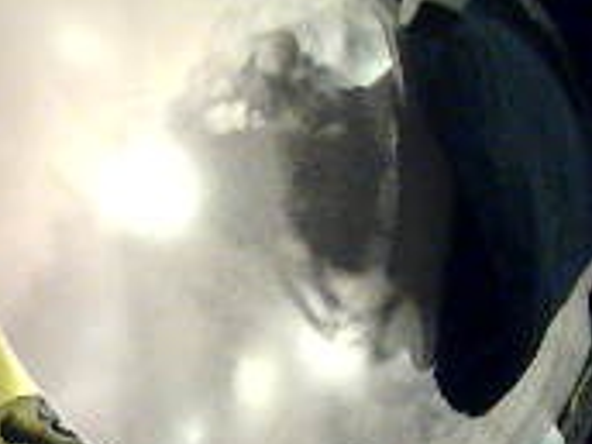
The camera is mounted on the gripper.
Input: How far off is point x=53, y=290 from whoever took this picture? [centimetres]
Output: around 8.1 centimeters
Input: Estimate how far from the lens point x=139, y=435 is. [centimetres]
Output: around 9.4 centimeters
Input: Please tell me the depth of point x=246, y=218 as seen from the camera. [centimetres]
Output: around 9.7 centimeters
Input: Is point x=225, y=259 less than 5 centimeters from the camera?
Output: no
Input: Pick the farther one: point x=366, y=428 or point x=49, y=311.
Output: point x=366, y=428
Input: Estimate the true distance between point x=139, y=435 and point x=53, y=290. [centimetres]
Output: around 9.7 centimeters
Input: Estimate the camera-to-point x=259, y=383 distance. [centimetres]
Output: around 10.3 centimeters
